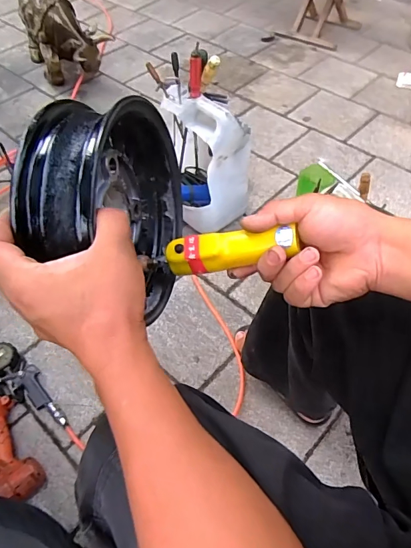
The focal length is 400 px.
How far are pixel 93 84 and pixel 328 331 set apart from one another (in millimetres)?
1412

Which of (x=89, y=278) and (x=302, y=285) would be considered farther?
(x=302, y=285)

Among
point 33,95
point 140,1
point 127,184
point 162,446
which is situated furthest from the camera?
point 140,1

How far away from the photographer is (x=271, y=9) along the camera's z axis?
2002 millimetres

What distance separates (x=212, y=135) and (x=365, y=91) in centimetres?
100.9

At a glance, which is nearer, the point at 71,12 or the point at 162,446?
the point at 162,446

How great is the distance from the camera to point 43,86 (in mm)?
1591

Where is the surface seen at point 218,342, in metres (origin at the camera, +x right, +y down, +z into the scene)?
(0.031, 0.161, 0.943)

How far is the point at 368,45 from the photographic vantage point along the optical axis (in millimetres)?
1785

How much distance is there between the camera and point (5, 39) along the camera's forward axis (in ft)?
5.868

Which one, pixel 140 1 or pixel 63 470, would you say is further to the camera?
pixel 140 1

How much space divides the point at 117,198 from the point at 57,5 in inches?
51.03

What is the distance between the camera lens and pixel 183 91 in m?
1.011

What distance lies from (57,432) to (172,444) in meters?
0.649

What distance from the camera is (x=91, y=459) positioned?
0.329 m

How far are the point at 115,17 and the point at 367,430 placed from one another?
216.1cm

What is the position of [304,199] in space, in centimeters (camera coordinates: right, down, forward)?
(9.3, -7.0, 37.9)

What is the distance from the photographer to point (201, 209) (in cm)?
106.4

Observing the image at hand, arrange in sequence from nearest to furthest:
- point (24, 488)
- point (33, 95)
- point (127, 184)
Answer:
point (127, 184) → point (24, 488) → point (33, 95)

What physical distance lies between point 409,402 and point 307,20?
1969 mm

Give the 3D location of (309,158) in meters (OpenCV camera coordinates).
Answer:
(0.343, -0.381, 1.342)

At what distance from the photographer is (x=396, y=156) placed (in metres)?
1.374

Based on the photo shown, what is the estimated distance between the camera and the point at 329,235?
0.369 m
